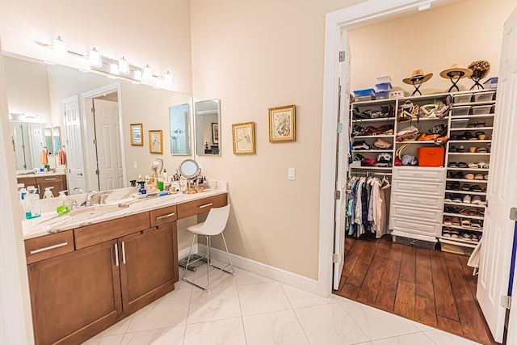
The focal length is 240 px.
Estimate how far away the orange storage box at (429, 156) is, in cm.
322.3
